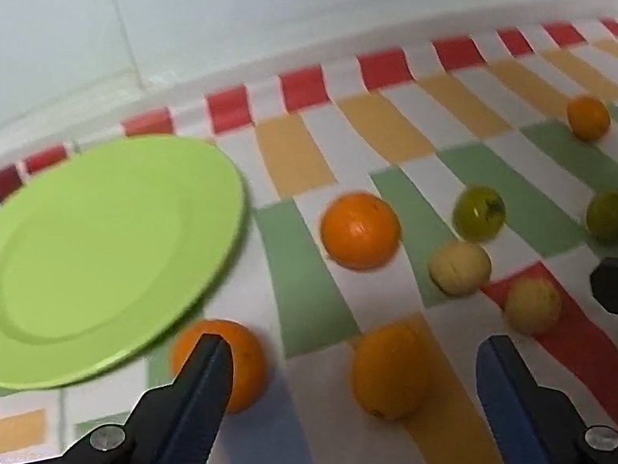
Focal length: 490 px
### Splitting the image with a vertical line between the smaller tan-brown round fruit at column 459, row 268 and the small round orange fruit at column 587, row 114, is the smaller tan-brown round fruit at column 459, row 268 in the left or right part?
Left.

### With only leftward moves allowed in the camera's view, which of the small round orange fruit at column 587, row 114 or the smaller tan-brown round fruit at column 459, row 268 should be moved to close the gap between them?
The small round orange fruit.

